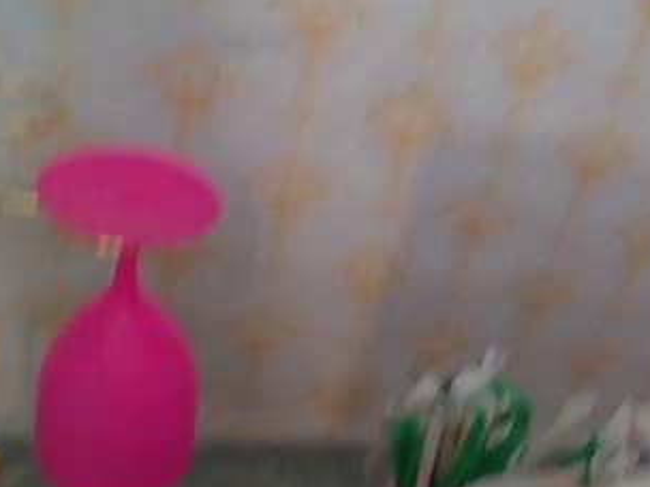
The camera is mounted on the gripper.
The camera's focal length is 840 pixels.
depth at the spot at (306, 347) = 673 millimetres.
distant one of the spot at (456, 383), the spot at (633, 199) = The spot at (633, 199).
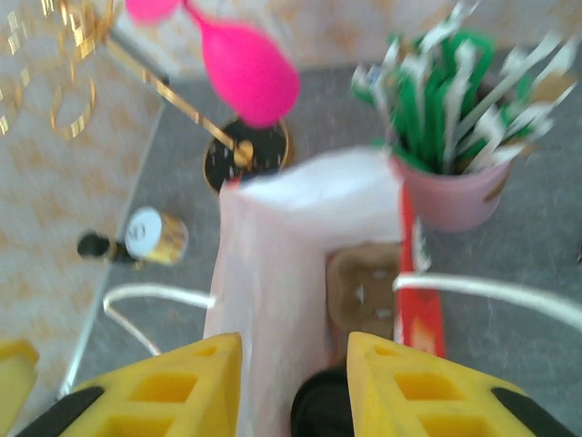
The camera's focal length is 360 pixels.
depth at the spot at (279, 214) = 275 millimetres.
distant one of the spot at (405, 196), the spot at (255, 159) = The spot at (255, 159).
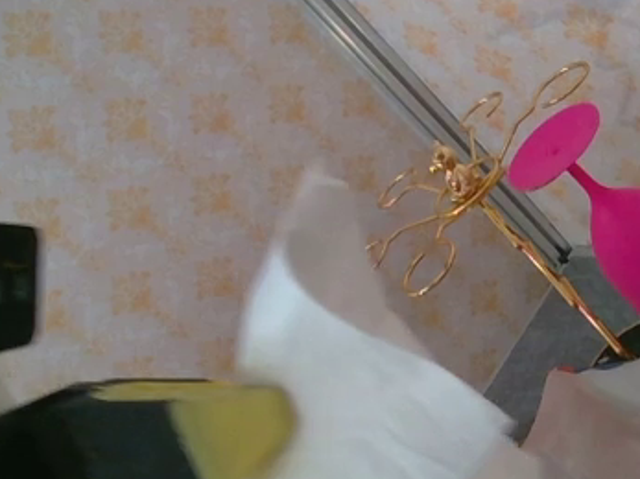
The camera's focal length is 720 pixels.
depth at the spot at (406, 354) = 229 millimetres.
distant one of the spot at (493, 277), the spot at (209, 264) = The spot at (493, 277).
